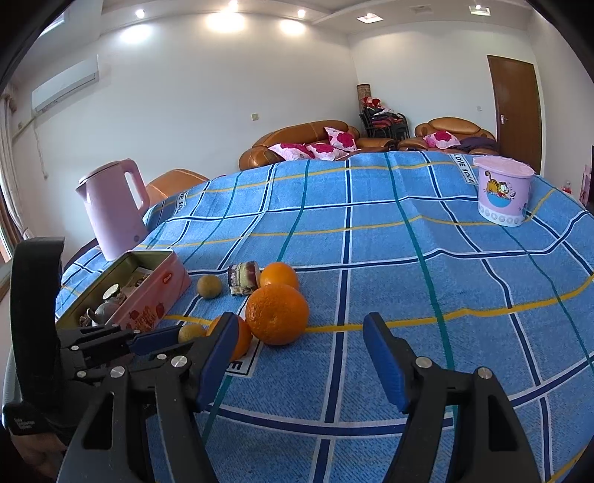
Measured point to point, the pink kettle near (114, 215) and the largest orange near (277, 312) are 47.8 centimeters apart.
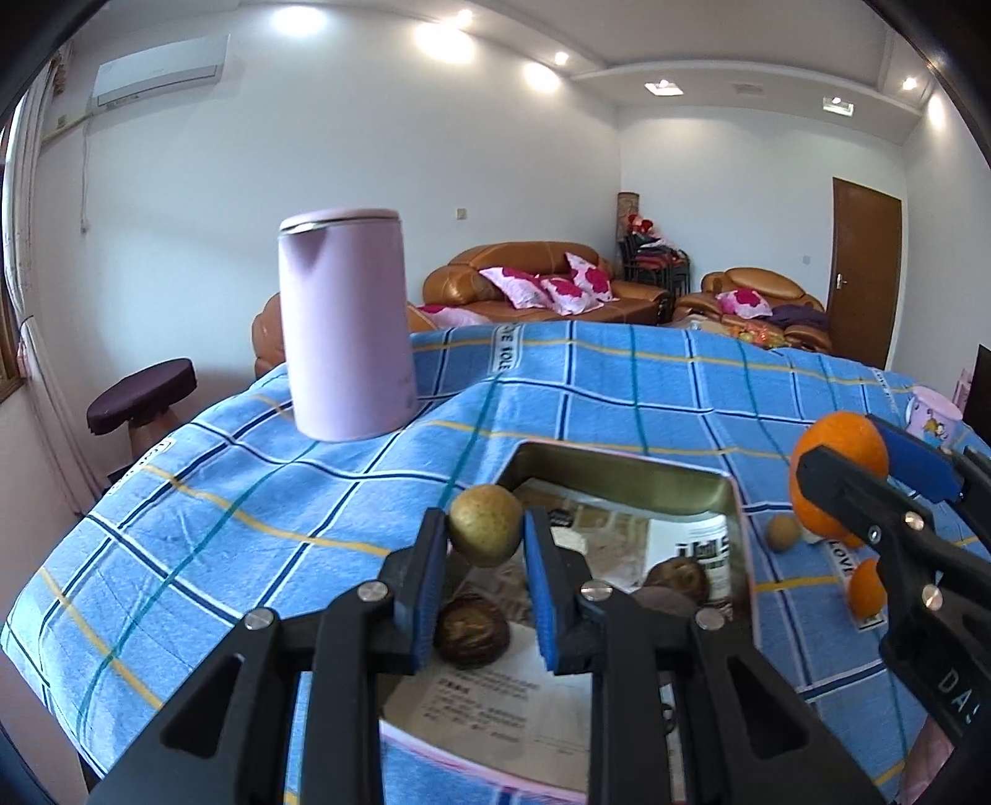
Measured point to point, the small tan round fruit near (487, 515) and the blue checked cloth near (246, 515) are 22.5 centimeters apart.
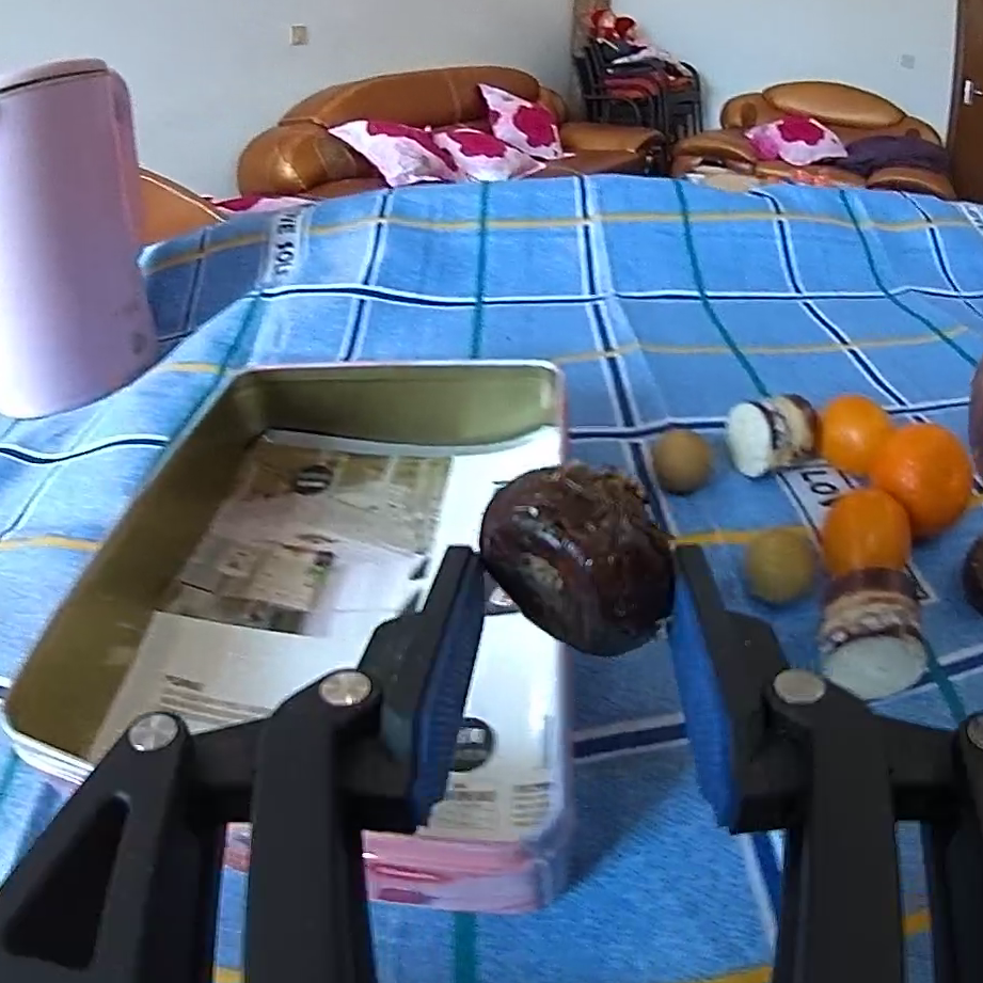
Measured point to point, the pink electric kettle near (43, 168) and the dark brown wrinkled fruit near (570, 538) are 38.3 centimeters apart.
